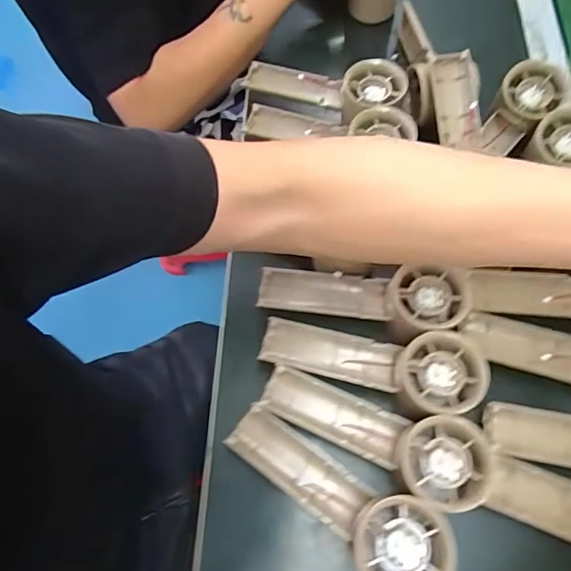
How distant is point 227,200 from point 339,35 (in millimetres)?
428

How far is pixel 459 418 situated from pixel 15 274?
0.903 feet

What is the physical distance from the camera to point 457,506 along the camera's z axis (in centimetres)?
28.4

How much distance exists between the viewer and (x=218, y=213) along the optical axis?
9.31 inches

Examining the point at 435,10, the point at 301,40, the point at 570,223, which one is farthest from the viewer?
the point at 435,10

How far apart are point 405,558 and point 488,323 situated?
0.18 m

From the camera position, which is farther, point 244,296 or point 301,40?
point 301,40

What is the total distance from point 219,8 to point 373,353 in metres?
0.38

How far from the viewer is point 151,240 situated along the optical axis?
236 millimetres

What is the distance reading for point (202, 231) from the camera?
23.8 centimetres

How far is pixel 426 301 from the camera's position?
0.35 metres

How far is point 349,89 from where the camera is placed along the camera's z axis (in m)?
0.43

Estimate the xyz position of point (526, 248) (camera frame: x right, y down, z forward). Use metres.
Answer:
(0.127, -0.020, 0.244)

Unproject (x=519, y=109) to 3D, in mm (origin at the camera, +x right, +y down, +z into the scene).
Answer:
(209, -157, 413)

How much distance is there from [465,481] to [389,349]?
9.9 centimetres

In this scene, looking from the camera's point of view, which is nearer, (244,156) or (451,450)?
(244,156)

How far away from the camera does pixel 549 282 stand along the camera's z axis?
0.36 metres

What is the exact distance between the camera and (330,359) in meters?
0.35

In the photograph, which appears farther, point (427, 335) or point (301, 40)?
point (301, 40)

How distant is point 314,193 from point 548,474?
24.7 centimetres

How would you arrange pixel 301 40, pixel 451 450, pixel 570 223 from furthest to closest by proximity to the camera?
pixel 301 40, pixel 451 450, pixel 570 223

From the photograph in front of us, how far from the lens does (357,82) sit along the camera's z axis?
1.419 feet

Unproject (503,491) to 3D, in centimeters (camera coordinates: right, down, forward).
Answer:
(14.5, 13.7, 30.7)
